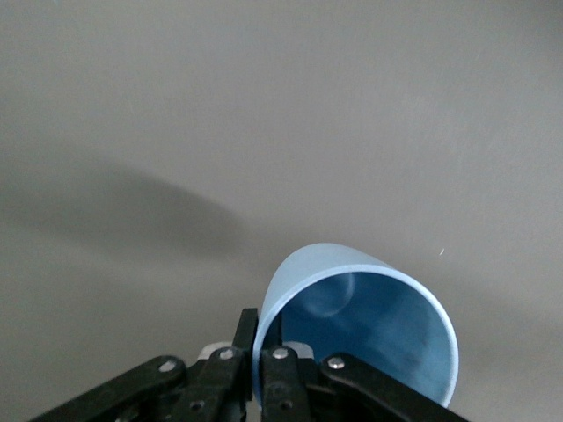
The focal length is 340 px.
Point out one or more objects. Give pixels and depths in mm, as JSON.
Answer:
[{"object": "cup", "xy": [369, 308], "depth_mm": 197}]

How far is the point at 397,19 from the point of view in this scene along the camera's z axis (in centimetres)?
30.0

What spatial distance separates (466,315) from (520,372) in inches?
5.73

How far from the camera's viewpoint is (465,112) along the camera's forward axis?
0.340 metres

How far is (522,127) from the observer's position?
0.356m

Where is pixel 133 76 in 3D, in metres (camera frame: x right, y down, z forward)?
(-0.124, -0.114, 0.278)

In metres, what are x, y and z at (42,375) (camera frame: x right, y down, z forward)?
(-0.249, 0.166, 0.348)

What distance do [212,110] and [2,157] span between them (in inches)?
6.96

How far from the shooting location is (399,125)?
33.3 centimetres

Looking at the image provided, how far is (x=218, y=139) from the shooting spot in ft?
1.005

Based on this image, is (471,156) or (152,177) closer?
(152,177)

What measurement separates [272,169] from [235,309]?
0.156 metres

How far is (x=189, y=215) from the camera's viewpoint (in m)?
0.324

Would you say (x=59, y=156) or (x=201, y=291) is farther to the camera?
(x=201, y=291)

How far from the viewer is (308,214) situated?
1.133ft

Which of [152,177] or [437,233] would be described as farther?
[437,233]

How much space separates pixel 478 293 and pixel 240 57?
0.382 metres

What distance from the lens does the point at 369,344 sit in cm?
18.4
